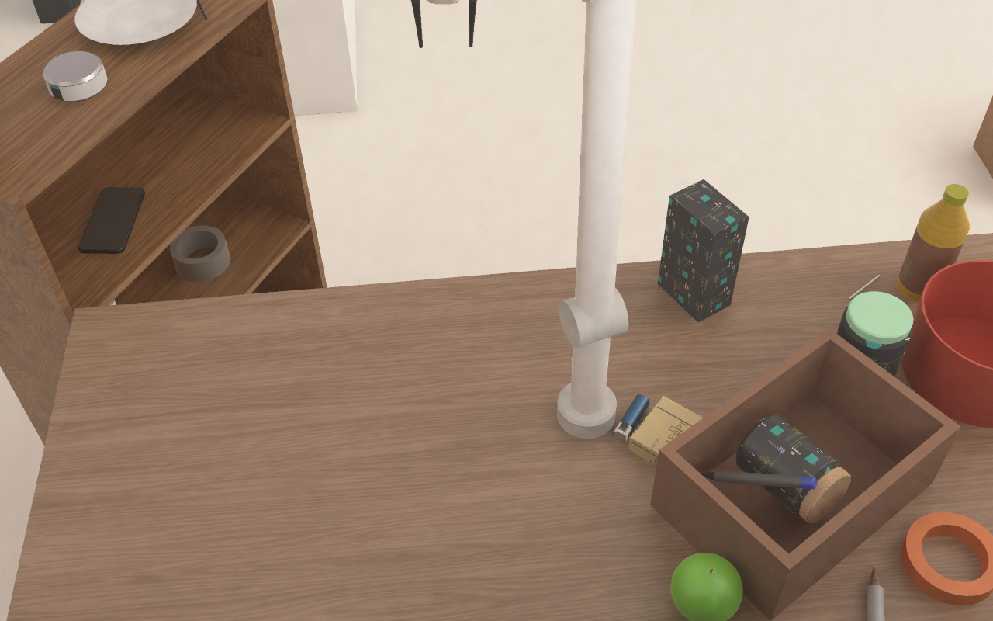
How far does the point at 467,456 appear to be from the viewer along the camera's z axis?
1418 millimetres

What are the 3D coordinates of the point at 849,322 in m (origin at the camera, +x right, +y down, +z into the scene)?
(0.450, 0.015, 1.393)

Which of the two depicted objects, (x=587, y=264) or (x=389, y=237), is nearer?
(x=587, y=264)

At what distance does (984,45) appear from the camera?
342.1cm

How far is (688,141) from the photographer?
3.128 m

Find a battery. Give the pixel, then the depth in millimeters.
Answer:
[631, 418], 1430 millimeters

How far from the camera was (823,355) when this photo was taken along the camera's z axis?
4.617 ft

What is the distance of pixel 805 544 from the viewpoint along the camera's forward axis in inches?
46.83

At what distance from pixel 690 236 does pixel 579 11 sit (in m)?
2.276

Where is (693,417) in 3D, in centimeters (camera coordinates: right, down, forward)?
(25.7, 13.9, 142.0)

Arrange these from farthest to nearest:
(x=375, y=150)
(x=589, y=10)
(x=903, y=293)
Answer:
(x=375, y=150) → (x=903, y=293) → (x=589, y=10)

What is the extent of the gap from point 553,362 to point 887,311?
445 millimetres

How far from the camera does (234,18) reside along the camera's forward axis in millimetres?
1735

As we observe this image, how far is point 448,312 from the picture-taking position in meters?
1.589

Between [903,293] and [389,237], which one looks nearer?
[903,293]

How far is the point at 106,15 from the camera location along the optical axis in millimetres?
1738

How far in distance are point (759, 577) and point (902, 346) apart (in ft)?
1.208

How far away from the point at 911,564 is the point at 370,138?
221.1cm
